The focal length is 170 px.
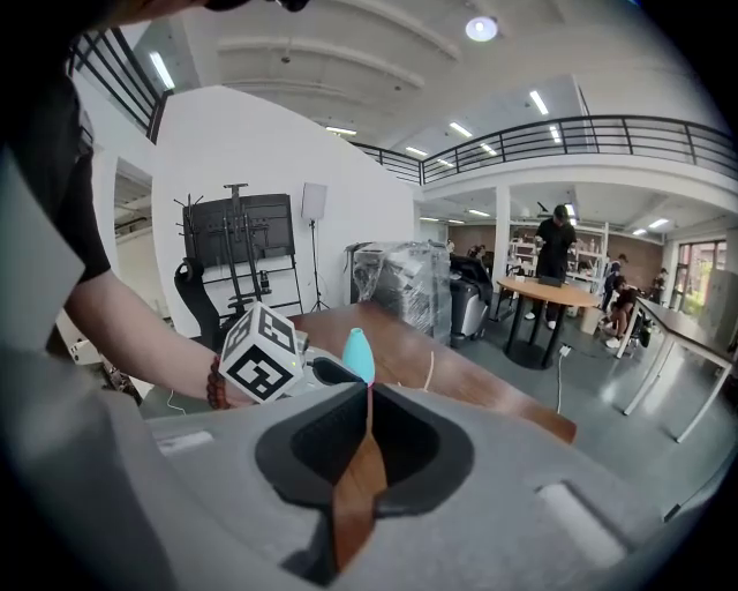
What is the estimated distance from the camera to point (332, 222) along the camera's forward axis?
208.2 cm

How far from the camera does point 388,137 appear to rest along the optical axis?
469.9 cm

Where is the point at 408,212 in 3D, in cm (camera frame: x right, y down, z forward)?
(63.6, -143.1, 274.0)

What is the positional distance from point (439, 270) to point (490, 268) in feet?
13.223

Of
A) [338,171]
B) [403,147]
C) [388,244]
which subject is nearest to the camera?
[388,244]

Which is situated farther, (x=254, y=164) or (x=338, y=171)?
(x=338, y=171)

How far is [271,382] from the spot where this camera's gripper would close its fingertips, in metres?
0.108

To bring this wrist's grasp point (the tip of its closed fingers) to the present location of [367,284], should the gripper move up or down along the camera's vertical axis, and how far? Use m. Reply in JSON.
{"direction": "up", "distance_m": 0.141}

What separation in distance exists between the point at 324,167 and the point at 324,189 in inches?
20.24

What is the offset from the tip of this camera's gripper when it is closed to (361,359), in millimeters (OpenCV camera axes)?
(-15, 85, 265)

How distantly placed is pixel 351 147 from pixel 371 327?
2593 mm

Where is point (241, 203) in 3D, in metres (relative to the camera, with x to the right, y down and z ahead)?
(-1.286, -0.928, 1.360)

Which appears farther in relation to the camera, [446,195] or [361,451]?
[446,195]

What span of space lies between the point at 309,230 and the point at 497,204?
3563 millimetres

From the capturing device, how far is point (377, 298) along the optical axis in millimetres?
1206

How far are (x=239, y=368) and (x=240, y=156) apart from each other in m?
2.453

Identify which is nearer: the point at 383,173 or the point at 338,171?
the point at 338,171

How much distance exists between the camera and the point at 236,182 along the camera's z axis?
1.410 meters

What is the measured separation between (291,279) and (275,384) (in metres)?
2.013

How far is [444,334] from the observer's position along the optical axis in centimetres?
141.9

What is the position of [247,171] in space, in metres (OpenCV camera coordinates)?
(-1.379, -1.402, 1.432)

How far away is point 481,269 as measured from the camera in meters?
1.538

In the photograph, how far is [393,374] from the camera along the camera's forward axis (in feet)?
1.423

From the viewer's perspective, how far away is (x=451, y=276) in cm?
174.9

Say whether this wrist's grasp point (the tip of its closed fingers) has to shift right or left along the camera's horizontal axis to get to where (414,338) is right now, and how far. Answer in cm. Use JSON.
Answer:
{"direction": "right", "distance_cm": 16.0}

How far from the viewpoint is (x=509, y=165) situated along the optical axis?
90.65 inches

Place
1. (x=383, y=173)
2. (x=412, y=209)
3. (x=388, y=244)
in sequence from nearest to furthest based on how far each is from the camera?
(x=388, y=244) → (x=383, y=173) → (x=412, y=209)
